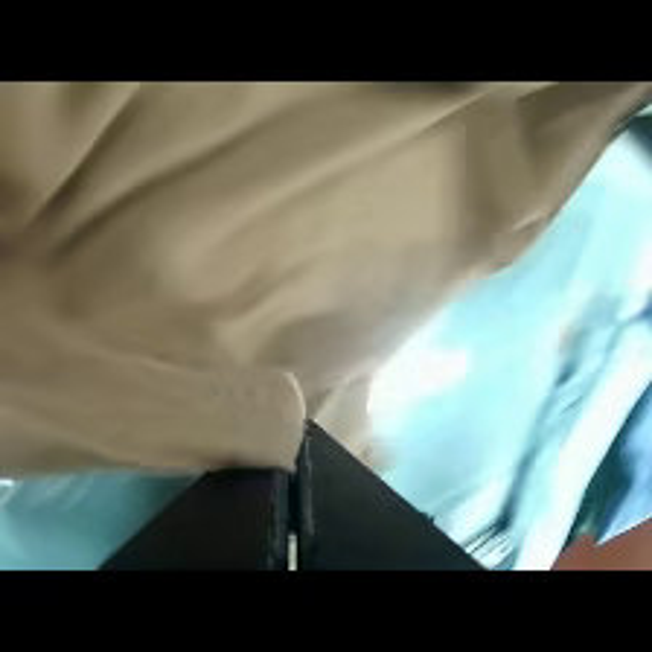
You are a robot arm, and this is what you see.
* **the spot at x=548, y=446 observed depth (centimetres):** 66.1
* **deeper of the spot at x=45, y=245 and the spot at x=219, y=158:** spot at x=219, y=158
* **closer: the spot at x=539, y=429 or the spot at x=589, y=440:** spot at x=539, y=429
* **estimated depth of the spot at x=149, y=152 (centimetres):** 20.1
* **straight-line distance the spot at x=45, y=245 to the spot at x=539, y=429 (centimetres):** 53.3
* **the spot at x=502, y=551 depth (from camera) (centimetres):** 67.5
